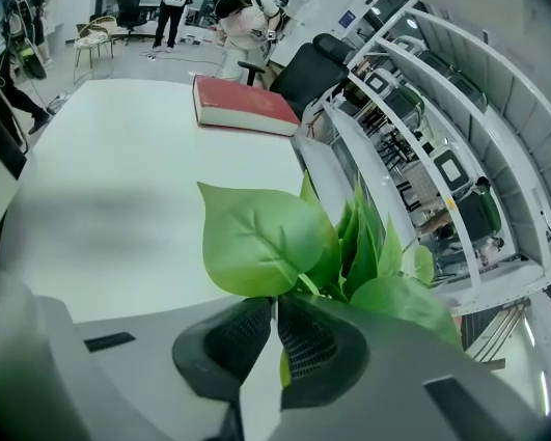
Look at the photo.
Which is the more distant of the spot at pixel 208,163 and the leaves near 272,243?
The spot at pixel 208,163

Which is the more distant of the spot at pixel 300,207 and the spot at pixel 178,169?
The spot at pixel 178,169

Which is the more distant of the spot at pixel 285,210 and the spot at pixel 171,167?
The spot at pixel 171,167

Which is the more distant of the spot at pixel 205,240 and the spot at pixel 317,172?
The spot at pixel 317,172

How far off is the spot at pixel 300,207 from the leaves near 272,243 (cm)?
2.9 cm

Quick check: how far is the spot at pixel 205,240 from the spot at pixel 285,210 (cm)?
5.3 cm

